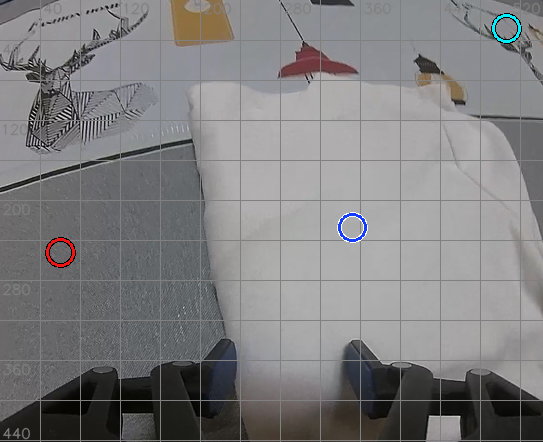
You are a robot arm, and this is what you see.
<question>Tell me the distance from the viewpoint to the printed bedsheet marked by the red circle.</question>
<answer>approximately 0.218 m</answer>
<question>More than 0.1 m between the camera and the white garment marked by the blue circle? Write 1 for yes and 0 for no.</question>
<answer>1</answer>
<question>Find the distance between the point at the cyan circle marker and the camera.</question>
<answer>approximately 0.455 m</answer>
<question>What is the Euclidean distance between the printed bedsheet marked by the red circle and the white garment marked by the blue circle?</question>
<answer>approximately 0.191 m</answer>
